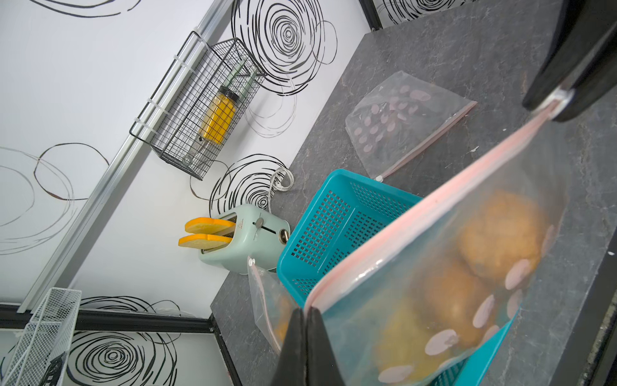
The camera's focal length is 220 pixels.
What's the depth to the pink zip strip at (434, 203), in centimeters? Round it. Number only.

10

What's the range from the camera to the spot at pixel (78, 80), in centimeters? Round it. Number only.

43

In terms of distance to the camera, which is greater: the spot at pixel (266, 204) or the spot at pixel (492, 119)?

spot at pixel (266, 204)

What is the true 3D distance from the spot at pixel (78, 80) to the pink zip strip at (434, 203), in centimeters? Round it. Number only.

65

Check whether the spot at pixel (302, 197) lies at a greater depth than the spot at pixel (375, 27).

No

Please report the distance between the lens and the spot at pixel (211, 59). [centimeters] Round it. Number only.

54

